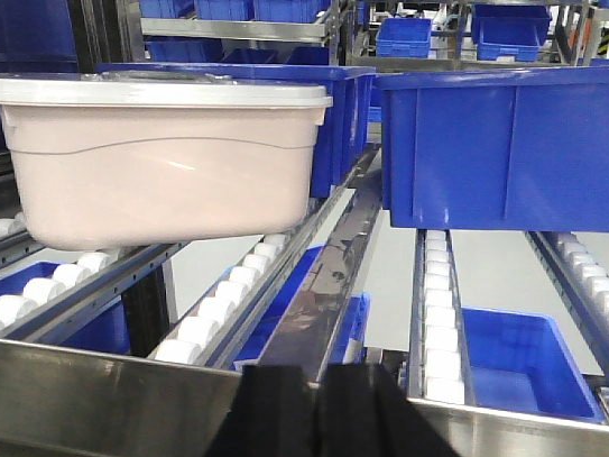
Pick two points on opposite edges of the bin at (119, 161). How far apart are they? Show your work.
Real span ≈ 27.1 cm
Endpoints: (12, 163), (312, 158)
Apparent span = √((312 - 12)² + (163 - 158)²) = 300 px
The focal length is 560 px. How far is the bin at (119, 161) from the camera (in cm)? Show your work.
Distance from the camera = focal length × real span / apparent span = 560 × 27.1 / 300 = 50.6 cm
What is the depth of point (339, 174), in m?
0.780
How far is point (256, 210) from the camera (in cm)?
55.3
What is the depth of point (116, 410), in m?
0.310
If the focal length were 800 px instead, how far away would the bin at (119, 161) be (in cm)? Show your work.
Distance from the camera = focal length × real span / apparent span = 800 × 27.1 / 300 = 72.3 cm
